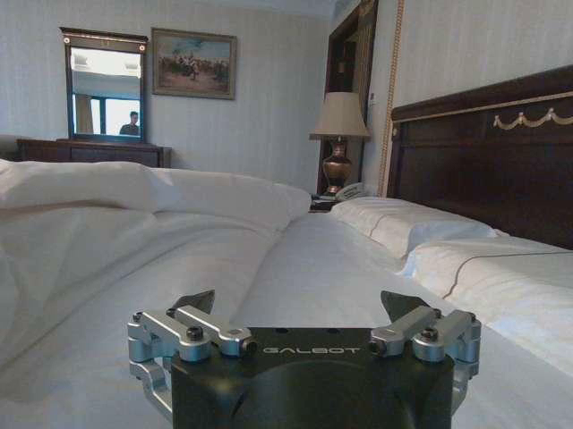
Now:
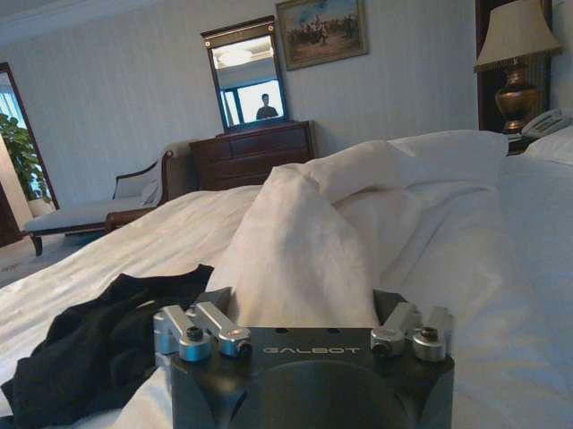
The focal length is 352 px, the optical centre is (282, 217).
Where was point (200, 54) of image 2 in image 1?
[56, 48]
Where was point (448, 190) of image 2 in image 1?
[199, 221]
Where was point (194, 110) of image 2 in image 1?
[36, 105]
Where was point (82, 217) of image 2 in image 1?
out of view
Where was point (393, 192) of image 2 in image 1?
[130, 211]
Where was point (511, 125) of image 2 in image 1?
[332, 189]
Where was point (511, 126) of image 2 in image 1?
[331, 190]
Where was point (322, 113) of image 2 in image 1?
[181, 144]
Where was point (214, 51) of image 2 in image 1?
[73, 50]
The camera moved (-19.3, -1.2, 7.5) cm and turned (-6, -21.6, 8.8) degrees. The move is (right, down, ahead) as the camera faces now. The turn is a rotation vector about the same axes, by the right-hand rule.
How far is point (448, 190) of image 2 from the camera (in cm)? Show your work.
In image 1: (199, 221)
Lens distortion: small
With the camera's turn undone = (199, 221) rotated by (6, 21.6, -8.8) degrees = (332, 186)
Shift in x = 332 - 448 = -116 px
Pixels from centre = 332 - 282 = 50 px
Depth = (focal length * move right - pixels from centre * move ahead) / shift = (352 * (-19.3) - 50 * 7.5) / (-116) = (-6793.6 - 375) / (-116) = -7168.6 / (-116) = 61.8 cm
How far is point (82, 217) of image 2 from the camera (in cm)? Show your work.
In image 1: out of view, so can't triangulate
Estimated depth: about 345.8 cm
